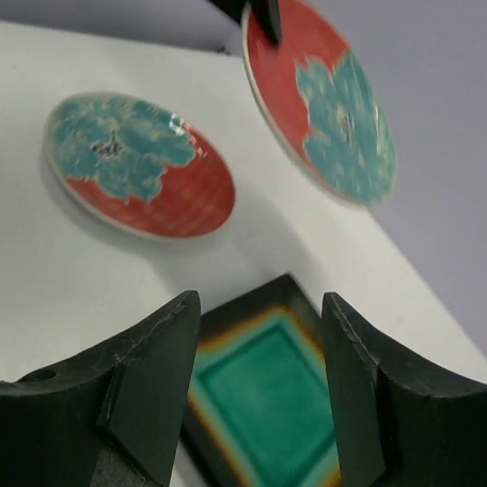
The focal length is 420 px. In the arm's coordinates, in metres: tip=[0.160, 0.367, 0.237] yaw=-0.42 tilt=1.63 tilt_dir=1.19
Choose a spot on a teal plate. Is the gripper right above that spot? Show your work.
Teal plate: pixel (257, 424)
Where the gripper would land: (100, 468)
Error right in the image ≈ 0.115 m
Error up in the image ≈ 0.050 m
Image right, in the arm's axes = (cos(yaw), sin(yaw)) = (cos(-0.42), sin(-0.42)) = (0.913, -0.408)
Image up, in the arm's axes = (-sin(yaw), cos(yaw)) = (0.408, 0.913)
Move = error right * image right + error up * image up = 0.115 * (0.913, -0.408) + 0.050 * (0.408, 0.913) = (0.125, -0.001) m
Goal = tip + move = (0.160, 0.367) + (0.125, -0.001) = (0.285, 0.366) m
Distance to move = sqrt(0.125^2 + (-0.001)^2) = 0.125 m
Lined up (within 0.02 m)? 0.125 >= 0.02, so no
